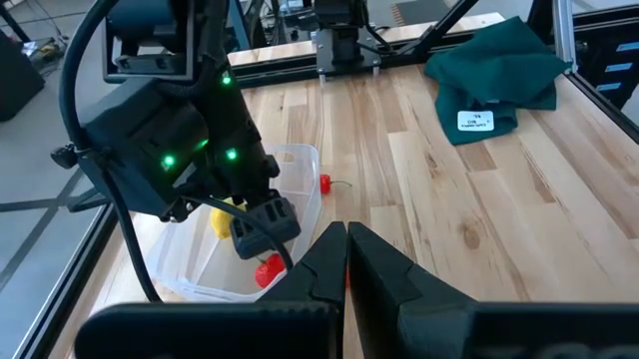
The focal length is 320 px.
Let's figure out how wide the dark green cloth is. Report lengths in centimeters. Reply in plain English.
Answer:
About 19.7 centimetres across.
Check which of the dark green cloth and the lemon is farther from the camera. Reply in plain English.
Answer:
The dark green cloth is farther.
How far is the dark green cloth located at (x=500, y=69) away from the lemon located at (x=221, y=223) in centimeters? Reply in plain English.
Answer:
I'd say 47.5 centimetres.
